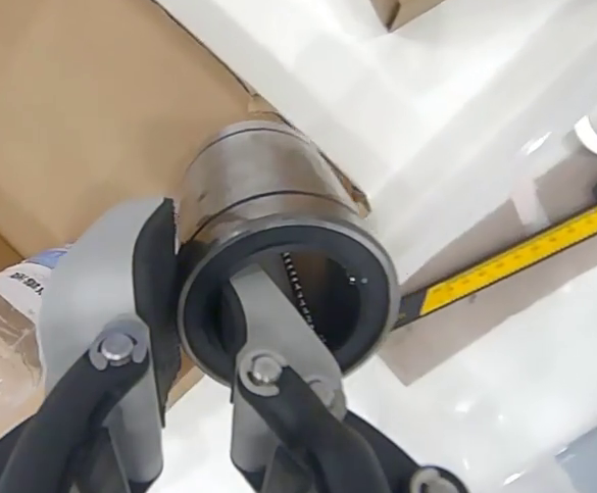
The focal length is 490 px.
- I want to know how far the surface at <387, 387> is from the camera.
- ~335 mm
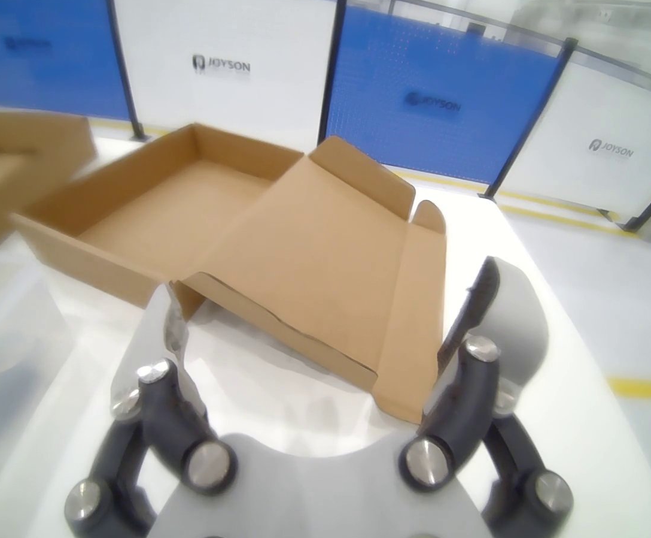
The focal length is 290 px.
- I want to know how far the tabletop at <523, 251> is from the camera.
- ~490 mm
